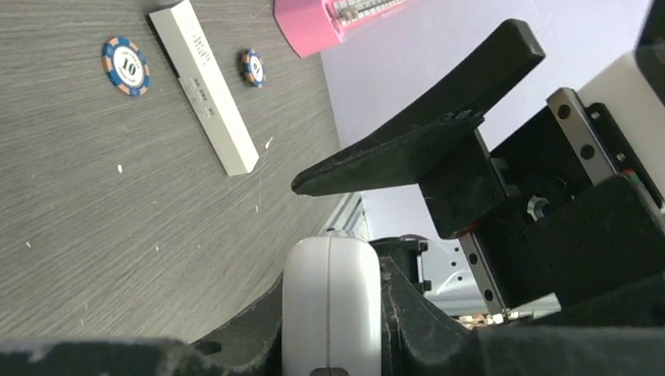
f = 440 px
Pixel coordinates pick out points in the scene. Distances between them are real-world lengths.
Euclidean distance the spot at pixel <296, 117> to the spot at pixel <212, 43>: 7.8 inches
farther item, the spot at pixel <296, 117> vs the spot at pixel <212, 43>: the spot at pixel <296, 117>
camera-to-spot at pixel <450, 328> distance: 3.2 inches
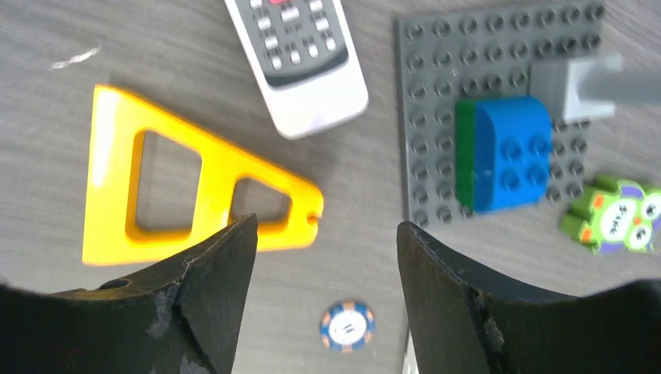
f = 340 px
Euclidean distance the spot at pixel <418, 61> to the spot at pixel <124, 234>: 7.4 inches
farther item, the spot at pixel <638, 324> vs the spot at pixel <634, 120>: the spot at pixel <634, 120>
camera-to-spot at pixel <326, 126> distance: 7.9 inches
